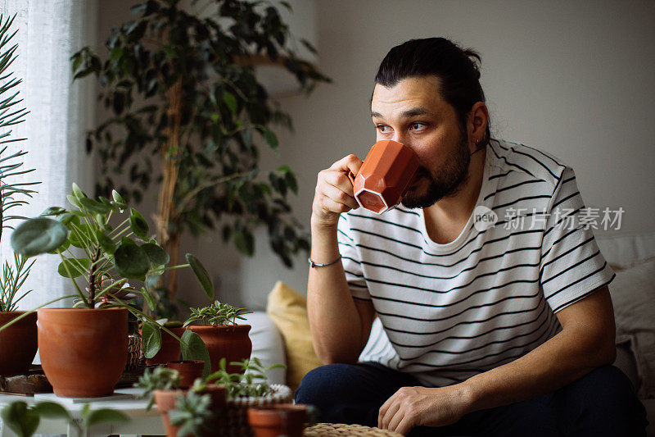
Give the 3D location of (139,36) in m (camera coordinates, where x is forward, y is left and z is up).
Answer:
(1.72, 0.58, 0.56)

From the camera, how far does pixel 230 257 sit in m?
2.55

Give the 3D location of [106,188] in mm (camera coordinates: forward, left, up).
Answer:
(1876, 746, 102)

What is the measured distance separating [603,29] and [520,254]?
1.37 metres

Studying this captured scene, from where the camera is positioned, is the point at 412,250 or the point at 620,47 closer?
the point at 412,250

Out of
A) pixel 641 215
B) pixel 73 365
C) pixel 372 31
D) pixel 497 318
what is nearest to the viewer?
pixel 73 365

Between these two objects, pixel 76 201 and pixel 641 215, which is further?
pixel 641 215

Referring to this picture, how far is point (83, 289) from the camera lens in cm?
151

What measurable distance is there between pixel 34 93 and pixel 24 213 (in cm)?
31

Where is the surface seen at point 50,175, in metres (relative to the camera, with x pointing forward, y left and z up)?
(1.40, 0.70, 0.11)

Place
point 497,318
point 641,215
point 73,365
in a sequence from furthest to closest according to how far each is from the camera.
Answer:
point 641,215, point 497,318, point 73,365

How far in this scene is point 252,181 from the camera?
2193 millimetres

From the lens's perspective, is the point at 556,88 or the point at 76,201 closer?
the point at 76,201

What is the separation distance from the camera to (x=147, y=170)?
7.25ft

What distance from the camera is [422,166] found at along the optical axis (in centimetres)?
108

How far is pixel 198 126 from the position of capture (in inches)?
75.7

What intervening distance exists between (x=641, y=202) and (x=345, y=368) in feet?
4.80

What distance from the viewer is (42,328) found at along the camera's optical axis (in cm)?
65

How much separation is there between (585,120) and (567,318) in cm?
130

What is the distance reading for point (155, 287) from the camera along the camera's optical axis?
1805mm

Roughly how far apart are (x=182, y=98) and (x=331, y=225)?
3.64ft

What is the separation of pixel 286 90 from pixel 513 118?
3.06 ft

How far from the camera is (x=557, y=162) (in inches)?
46.3
